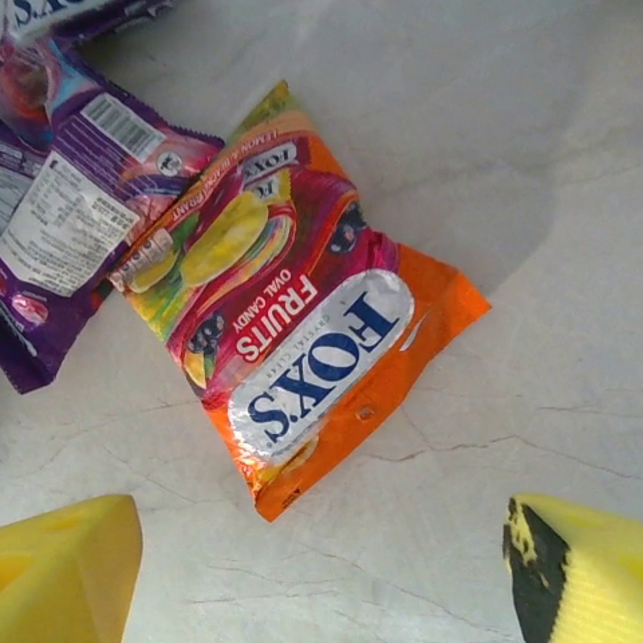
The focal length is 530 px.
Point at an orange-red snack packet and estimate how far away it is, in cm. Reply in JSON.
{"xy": [302, 322], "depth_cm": 21.4}
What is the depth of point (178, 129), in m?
0.257
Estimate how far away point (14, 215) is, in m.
0.250
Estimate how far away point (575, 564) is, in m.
0.069
